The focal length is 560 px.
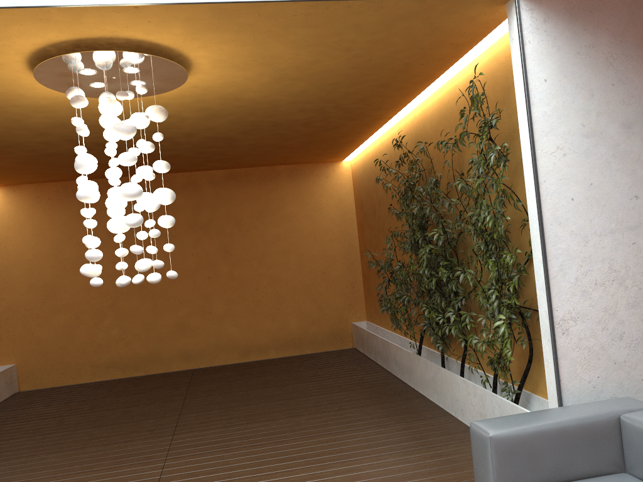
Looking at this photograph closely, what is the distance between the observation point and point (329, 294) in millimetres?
8864

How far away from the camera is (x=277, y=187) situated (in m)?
8.78

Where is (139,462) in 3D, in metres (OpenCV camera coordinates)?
(-1.49, 1.82, 4.56)

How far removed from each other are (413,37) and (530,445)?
8.89 ft

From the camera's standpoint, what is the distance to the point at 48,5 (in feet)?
9.44

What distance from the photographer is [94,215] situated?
8.32 m

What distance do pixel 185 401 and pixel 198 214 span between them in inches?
123

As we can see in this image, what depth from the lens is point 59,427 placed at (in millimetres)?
5890

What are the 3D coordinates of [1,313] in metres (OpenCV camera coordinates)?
(-4.63, 1.05, 8.06)

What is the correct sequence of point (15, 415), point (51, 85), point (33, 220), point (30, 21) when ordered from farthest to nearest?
1. point (33, 220)
2. point (15, 415)
3. point (51, 85)
4. point (30, 21)

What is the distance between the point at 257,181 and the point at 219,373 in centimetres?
297

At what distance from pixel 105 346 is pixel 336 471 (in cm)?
544

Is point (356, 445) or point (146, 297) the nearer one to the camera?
point (356, 445)

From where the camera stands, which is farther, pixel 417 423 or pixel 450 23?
pixel 417 423

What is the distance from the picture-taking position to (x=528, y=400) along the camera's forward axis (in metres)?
4.10

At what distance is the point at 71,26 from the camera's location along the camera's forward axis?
3165 millimetres

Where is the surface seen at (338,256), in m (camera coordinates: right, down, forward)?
(0.28, 0.25, 8.91)

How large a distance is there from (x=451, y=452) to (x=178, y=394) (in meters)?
3.87

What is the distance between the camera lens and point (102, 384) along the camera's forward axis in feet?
26.0

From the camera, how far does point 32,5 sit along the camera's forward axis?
113 inches

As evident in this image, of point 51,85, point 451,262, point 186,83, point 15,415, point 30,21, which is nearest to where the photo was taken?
point 30,21

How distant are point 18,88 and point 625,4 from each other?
4.18 m

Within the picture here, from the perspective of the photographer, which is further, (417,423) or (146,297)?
(146,297)
